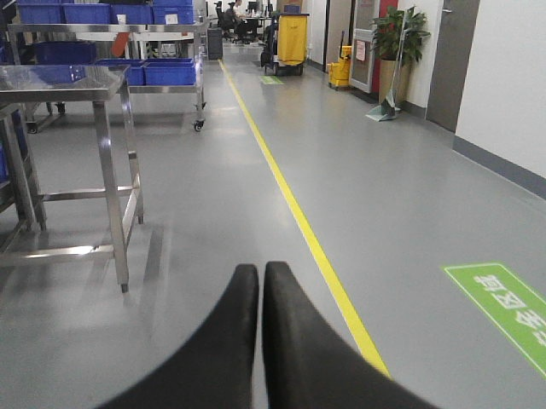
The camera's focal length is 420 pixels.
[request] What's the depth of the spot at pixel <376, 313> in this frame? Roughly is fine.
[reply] Approximately 60 inches.
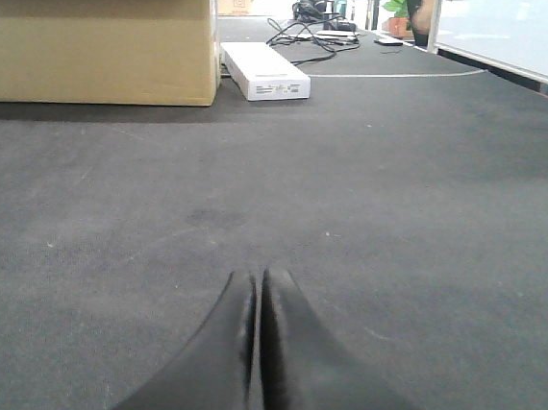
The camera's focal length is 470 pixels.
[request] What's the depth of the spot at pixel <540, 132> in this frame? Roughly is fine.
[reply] Approximately 34 inches.
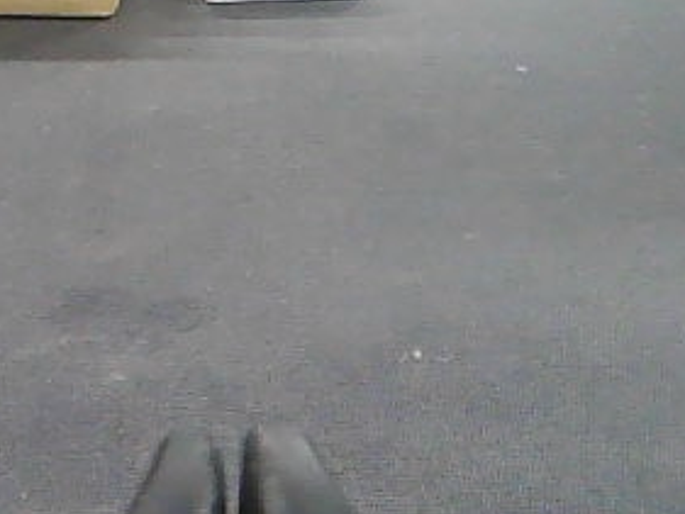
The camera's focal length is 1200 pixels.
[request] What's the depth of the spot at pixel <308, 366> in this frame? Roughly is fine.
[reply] Approximately 19 inches.
